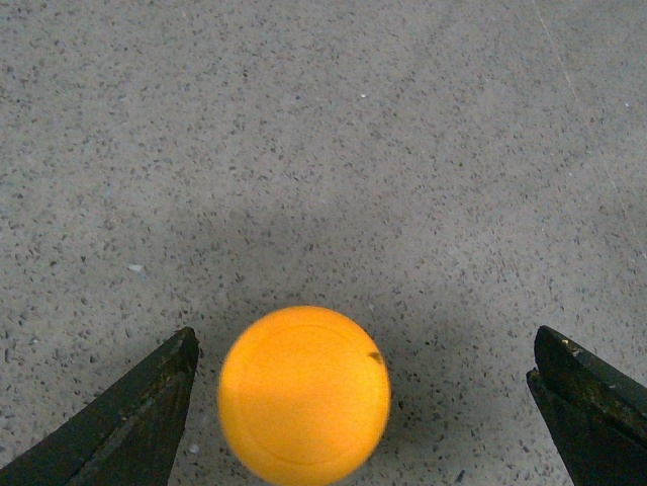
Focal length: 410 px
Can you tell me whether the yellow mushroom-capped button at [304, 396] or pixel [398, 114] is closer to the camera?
The yellow mushroom-capped button at [304, 396]

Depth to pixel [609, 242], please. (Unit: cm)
~23.1 cm

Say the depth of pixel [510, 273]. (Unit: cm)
~20.5 cm

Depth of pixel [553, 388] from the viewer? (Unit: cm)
~8.9 cm

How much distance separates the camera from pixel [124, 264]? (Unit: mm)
~161 mm

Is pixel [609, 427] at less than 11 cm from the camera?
Yes

